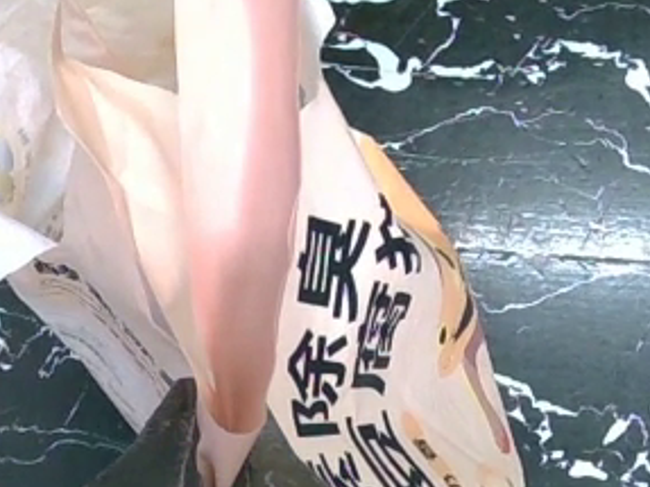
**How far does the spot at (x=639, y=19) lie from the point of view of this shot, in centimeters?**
Its depth is about 38.4 centimeters.

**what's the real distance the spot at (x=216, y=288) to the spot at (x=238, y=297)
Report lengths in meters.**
The distance is about 0.003 meters.

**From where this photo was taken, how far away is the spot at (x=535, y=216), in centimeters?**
Maybe 38.2 centimeters.

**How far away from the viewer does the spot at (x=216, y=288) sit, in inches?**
Around 4.1 inches.

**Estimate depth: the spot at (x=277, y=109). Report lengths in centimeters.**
Looks like 10.7 centimeters.

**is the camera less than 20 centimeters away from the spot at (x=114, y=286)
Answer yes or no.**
yes

